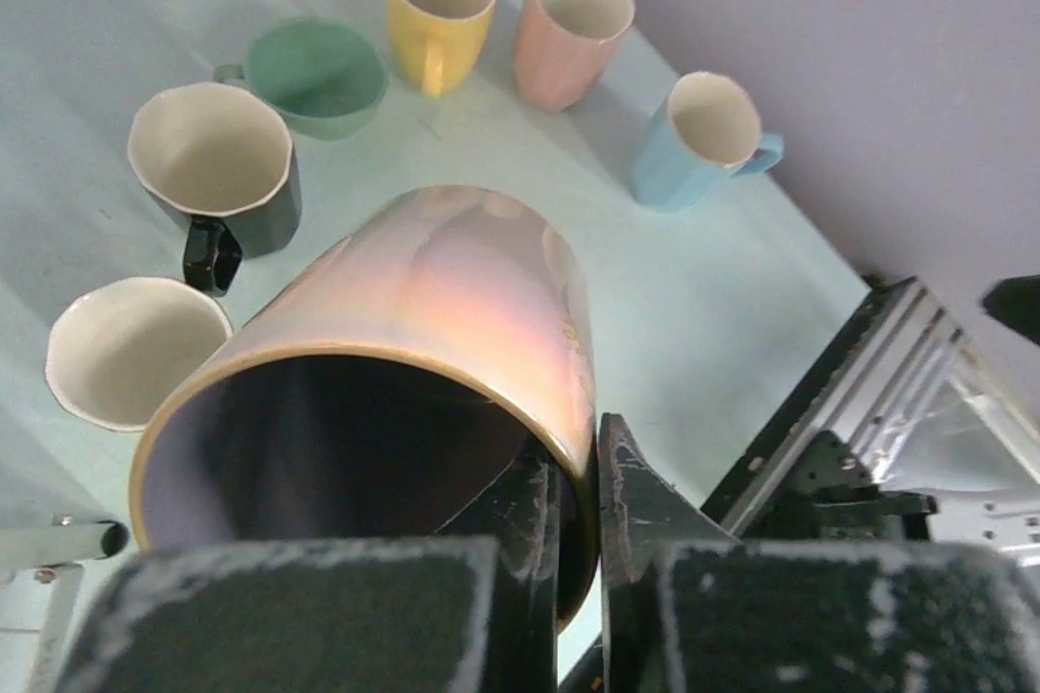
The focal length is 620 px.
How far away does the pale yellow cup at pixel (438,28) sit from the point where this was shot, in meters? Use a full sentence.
The depth of the pale yellow cup at pixel (438,28) is 0.437 meters.
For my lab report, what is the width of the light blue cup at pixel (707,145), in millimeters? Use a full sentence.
The width across the light blue cup at pixel (707,145) works out to 110 millimeters.
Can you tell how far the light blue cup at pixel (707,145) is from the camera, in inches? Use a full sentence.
The camera sees the light blue cup at pixel (707,145) at a depth of 20.3 inches.
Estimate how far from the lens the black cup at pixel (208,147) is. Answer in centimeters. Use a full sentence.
The black cup at pixel (208,147) has a depth from the camera of 37.3 centimeters.
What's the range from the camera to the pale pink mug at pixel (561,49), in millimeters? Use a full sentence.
The pale pink mug at pixel (561,49) lies at roughly 474 millimeters from the camera.
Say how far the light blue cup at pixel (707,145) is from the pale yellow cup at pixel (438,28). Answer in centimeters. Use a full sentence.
From the light blue cup at pixel (707,145) to the pale yellow cup at pixel (438,28) it is 22.6 centimeters.
